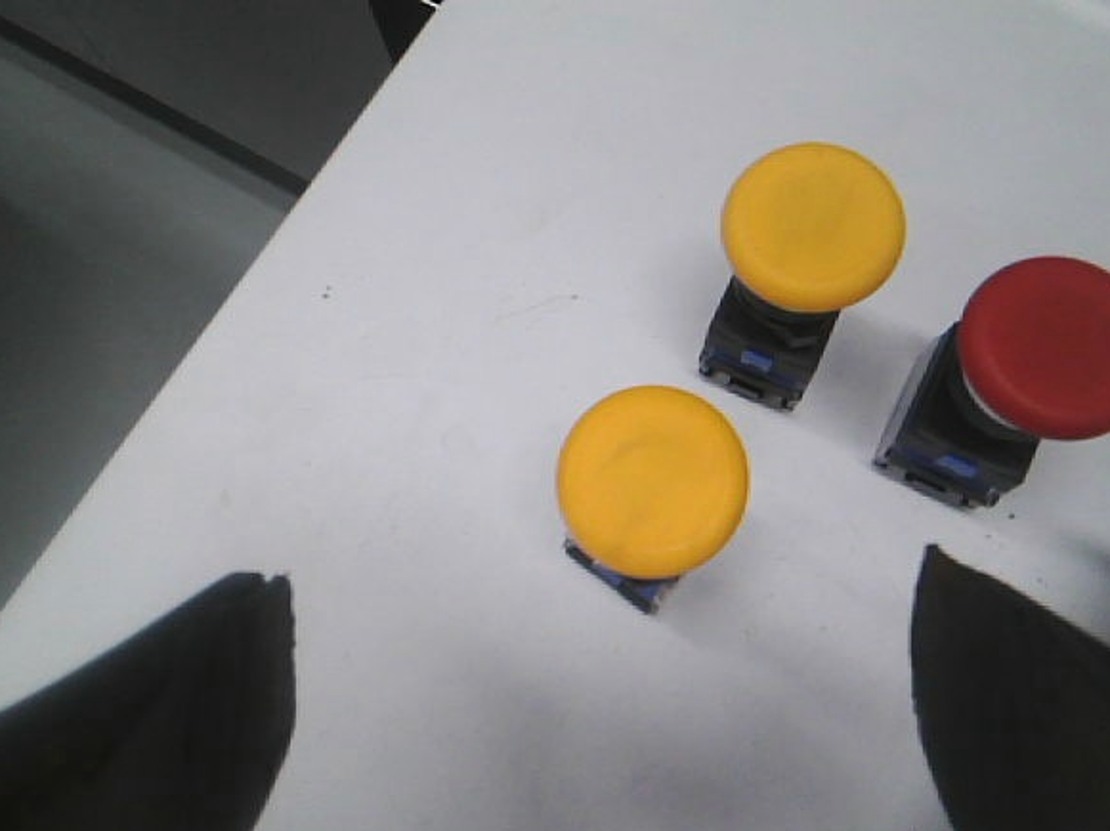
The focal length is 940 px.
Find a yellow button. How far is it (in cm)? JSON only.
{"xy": [654, 482], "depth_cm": 18.3}
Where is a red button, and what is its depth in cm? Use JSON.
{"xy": [1057, 342], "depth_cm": 18.8}
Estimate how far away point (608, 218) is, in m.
0.28
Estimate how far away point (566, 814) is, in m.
0.24
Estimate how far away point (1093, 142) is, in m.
0.28
